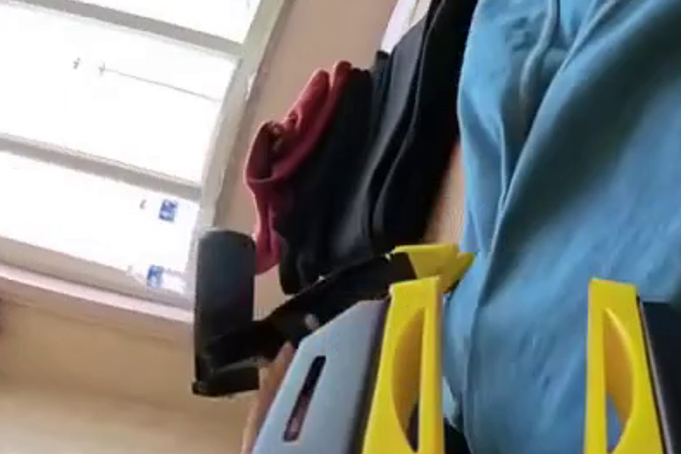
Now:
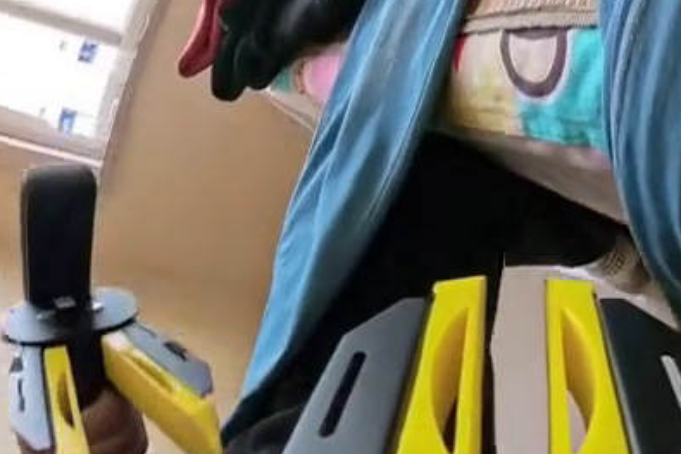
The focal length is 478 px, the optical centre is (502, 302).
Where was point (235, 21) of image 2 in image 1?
[291, 234]
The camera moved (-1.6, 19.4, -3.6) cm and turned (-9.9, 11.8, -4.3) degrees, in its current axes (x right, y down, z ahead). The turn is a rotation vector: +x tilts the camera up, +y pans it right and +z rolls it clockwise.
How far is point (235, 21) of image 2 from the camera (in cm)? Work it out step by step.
In image 1: (291, 234)
Lens distortion: too large to triangulate
Depth by eye ≈ 59.4 cm
